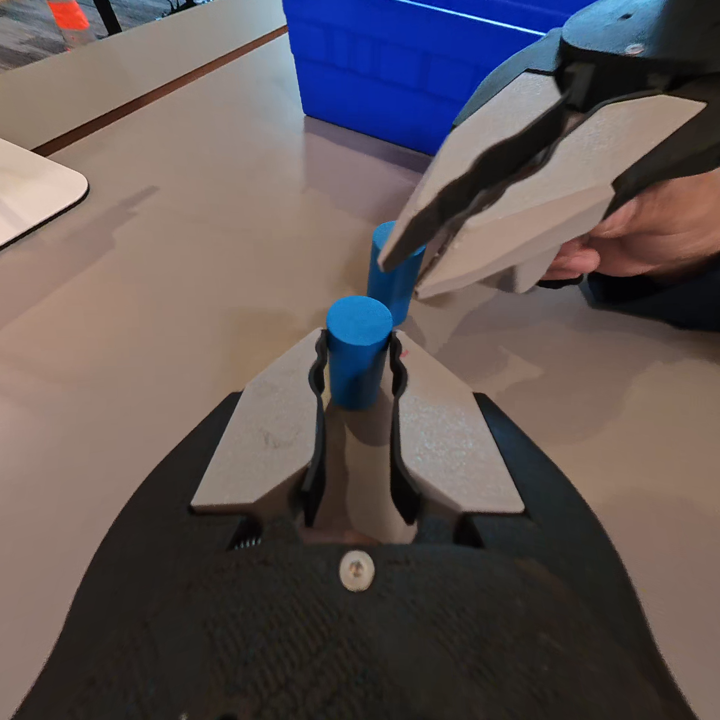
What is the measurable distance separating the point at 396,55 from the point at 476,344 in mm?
259

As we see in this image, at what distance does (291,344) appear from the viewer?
19.6cm

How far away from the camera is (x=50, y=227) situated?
23.3cm

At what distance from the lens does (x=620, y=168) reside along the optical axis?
0.092 metres

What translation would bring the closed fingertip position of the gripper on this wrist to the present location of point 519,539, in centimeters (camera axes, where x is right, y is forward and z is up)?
(3.1, -9.5, -4.9)

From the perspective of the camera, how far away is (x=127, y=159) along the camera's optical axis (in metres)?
0.280

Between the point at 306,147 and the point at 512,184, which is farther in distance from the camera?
the point at 306,147

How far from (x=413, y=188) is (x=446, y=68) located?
0.089 metres

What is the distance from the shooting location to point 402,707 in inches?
1.47

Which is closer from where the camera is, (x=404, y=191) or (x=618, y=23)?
(x=618, y=23)

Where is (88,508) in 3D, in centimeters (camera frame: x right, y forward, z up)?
(-13.0, 14.4, -7.1)

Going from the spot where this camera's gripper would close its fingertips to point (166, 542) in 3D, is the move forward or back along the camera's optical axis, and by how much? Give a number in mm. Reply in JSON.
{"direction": "back", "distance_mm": 96}

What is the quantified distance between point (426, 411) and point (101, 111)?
1.525 feet

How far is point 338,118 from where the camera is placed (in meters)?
0.328

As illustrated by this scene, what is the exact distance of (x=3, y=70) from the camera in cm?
193.4

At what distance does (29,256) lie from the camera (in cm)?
21.7

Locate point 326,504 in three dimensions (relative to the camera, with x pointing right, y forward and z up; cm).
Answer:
(-1.7, 15.2, -7.3)

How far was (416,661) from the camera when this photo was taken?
41 millimetres

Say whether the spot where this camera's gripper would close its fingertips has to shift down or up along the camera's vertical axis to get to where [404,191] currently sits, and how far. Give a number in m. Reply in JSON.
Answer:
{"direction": "up", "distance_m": 0.144}

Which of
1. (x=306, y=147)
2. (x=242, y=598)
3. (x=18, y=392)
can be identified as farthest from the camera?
(x=306, y=147)

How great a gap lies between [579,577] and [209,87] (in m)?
0.522

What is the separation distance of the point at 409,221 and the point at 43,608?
0.216 meters

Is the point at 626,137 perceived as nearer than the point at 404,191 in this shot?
Yes

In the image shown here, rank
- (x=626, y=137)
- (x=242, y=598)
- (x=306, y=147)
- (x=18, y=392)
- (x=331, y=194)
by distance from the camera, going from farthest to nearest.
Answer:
(x=306, y=147), (x=331, y=194), (x=18, y=392), (x=626, y=137), (x=242, y=598)

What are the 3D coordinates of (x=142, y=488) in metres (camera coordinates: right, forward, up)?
(-0.048, 0.066, -0.028)

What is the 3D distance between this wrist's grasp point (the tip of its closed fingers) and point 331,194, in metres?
0.185

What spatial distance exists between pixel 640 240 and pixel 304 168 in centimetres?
27.0
